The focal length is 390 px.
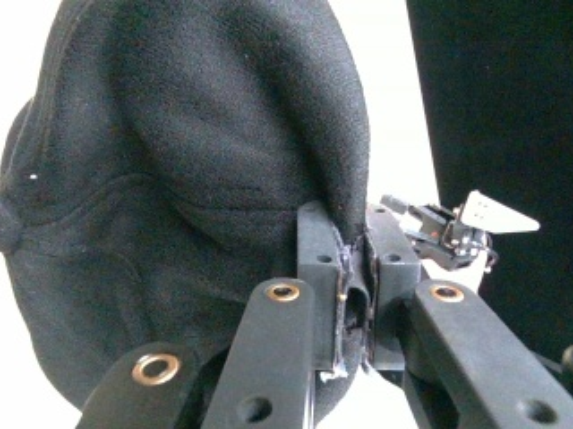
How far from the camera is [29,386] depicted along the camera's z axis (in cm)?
31.2

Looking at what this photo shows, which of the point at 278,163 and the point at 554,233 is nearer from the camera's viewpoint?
the point at 278,163

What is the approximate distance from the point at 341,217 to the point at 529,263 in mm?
1402

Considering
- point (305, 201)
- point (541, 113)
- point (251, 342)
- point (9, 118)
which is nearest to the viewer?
point (251, 342)

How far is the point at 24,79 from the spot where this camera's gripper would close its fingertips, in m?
0.334

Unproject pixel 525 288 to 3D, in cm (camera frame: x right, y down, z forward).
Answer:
(80.9, 25.1, 126.3)

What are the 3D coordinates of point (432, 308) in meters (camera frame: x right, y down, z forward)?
(0.027, 0.017, 0.069)

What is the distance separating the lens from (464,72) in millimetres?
1318

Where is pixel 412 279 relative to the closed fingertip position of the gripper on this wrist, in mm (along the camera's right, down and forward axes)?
(10, 7, -31)

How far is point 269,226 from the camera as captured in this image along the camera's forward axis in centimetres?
12.4

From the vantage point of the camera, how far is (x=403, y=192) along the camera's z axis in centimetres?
65.3

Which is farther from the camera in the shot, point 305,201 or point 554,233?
point 554,233

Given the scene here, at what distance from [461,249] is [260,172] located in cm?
40.9

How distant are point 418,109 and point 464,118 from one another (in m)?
0.761

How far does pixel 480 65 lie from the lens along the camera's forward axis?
4.183 feet

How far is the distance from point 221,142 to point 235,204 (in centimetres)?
2.0

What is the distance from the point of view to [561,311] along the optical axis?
3.902ft

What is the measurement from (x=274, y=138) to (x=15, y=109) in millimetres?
302

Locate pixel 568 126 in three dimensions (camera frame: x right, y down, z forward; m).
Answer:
(0.840, -0.264, 1.103)

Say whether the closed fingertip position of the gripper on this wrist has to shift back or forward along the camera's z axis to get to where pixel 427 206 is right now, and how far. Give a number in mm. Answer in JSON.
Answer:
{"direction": "forward", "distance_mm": 407}

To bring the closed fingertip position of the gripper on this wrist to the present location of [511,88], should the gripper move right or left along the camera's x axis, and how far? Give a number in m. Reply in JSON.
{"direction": "right", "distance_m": 0.714}

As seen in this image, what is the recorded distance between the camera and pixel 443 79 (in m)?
1.379

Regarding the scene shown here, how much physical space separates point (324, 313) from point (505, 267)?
1.443 metres

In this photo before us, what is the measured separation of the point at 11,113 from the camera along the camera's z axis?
31.9 cm

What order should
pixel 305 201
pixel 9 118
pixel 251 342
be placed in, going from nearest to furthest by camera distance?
pixel 251 342 → pixel 305 201 → pixel 9 118

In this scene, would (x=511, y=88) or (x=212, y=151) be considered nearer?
(x=212, y=151)

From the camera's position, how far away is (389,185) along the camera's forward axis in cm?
62.7
